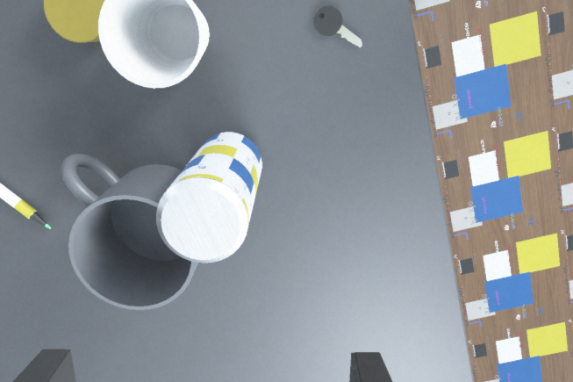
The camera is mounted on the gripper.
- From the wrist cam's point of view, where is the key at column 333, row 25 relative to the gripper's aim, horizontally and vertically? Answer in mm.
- 51 mm to the right and 77 mm up.
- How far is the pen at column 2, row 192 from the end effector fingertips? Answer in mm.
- 368 mm.
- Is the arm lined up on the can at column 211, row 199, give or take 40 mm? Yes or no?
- Yes.
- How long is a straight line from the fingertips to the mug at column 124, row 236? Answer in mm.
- 332 mm.
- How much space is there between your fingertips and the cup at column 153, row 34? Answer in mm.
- 311 mm.
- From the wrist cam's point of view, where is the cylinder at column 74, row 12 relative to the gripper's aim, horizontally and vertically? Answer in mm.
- 133 mm to the left and 86 mm up.
